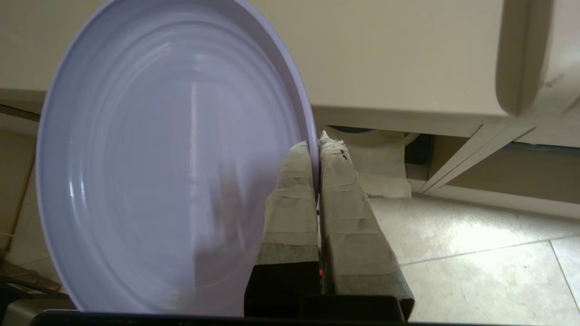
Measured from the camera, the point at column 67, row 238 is 188 mm away.
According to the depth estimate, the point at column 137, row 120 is 188 mm from the camera.
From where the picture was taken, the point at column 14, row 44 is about 293 mm away.
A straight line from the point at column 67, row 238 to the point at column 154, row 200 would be 63 mm long.
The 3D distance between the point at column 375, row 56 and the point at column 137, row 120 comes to 152 mm.
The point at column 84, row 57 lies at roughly 175 mm from the camera.
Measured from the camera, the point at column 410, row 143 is 571 mm away.
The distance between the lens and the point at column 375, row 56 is 163 mm.
